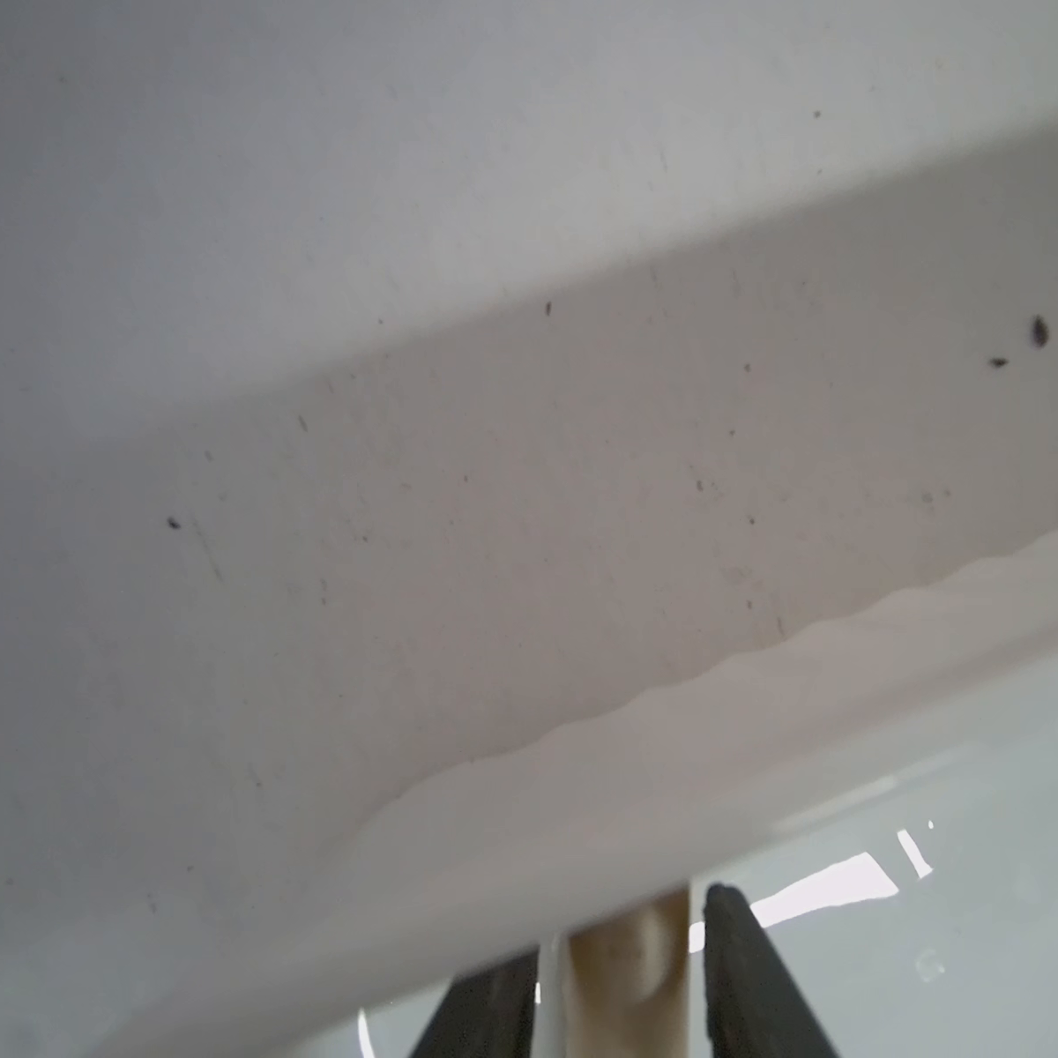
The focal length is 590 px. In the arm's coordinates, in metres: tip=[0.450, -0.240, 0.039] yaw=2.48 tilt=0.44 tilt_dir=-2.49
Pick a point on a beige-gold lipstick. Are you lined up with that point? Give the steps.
Beige-gold lipstick: at (628, 970)
Spot straight below the gripper: (594, 904)
Gap right in the image: about 0.004 m
Gap up in the image: about -0.006 m
Image right, in the arm's axes = (cos(yaw), sin(yaw)) = (cos(2.48), sin(2.48)) = (-0.789, 0.614)
Image up, in the arm's axes = (-sin(yaw), cos(yaw)) = (-0.614, -0.789)
Move = gap right * image right + gap up * image up = 0.004 * (-0.789, 0.614) + (-0.006) * (-0.614, -0.789) = (0.001, 0.007) m
New position = tip + move = (0.450, -0.240) + (0.001, 0.007) = (0.451, -0.233) m
Distance to move = sqrt(0.001^2 + 0.007^2) = 0.007 m
Lined up (within 0.02 m)? 0.007 < 0.02, so yes
